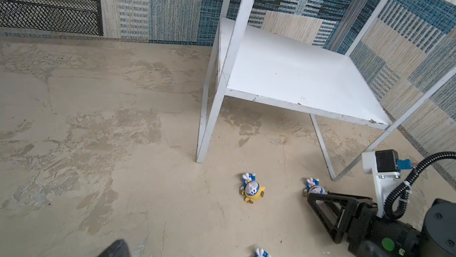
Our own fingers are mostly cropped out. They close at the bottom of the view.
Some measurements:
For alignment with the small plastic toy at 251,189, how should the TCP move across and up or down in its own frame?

right by 0.8 cm, down by 16.5 cm

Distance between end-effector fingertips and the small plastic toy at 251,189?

27.9 cm

